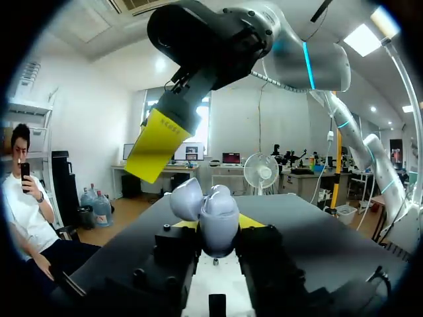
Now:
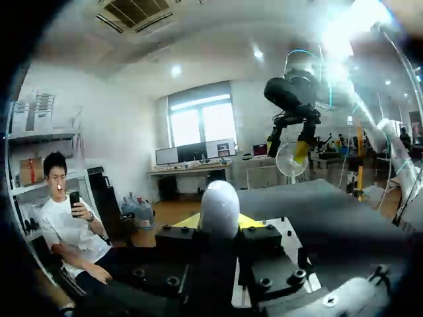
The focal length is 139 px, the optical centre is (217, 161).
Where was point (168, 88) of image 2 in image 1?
[149, 82]
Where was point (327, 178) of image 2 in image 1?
[298, 193]
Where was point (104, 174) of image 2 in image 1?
[68, 159]
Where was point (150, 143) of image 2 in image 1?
[120, 136]
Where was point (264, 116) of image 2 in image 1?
[240, 124]
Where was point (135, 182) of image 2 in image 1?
[98, 174]
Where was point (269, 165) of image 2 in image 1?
[238, 174]
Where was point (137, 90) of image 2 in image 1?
[118, 78]
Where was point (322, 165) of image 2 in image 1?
[292, 180]
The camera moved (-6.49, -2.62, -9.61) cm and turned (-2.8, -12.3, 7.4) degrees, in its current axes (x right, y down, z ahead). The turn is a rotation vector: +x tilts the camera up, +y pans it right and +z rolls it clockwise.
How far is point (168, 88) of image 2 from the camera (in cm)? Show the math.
Match in image 1: (149, 82)
Lens distortion: too large to triangulate
Depth ≈ 271.5 cm
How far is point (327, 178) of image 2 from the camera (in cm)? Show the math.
Match in image 1: (298, 193)
Lens distortion: too large to triangulate
Depth ≈ 124.9 cm
